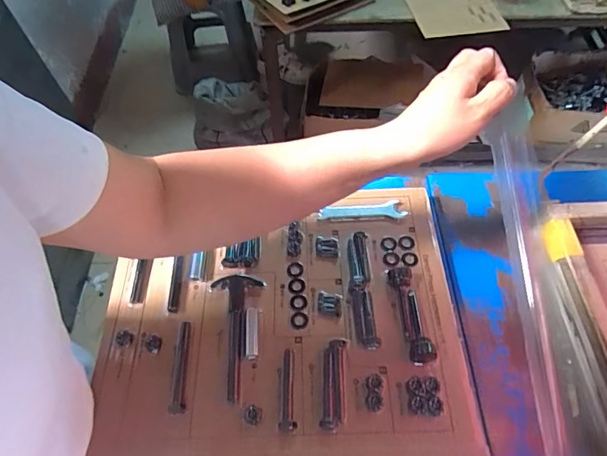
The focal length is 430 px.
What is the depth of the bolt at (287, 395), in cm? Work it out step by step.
Edge pixels: (288, 348), (287, 432)
Actual size parallel to the image plane ~ 8.4 cm
Apparent size = sqrt((288 - 287)**2 + (432 - 348)**2) = 84 px
Depth = focal length * actual size / apparent size = 430 * 8.4 / 84 = 43.0 cm
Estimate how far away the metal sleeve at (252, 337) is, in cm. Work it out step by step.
Edge pixels: (251, 307), (251, 360)
Actual size parallel to the image plane ~ 5.6 cm
Apparent size = 360 - 307 = 53 px
Depth = focal length * actual size / apparent size = 430 * 5.6 / 53 = 45.4 cm
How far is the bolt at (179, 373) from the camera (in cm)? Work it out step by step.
Edge pixels: (183, 321), (177, 413)
Actual size parallel to the image plane ~ 9.6 cm
Apparent size = sqrt((183 - 177)**2 + (413 - 321)**2) = 92 px
Depth = focal length * actual size / apparent size = 430 * 9.6 / 92 = 44.9 cm
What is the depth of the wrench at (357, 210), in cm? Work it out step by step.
Edge pixels: (318, 212), (408, 212)
Actual size parallel to the image plane ~ 11.3 cm
Apparent size = 408 - 318 = 90 px
Depth = focal length * actual size / apparent size = 430 * 11.3 / 90 = 54.0 cm
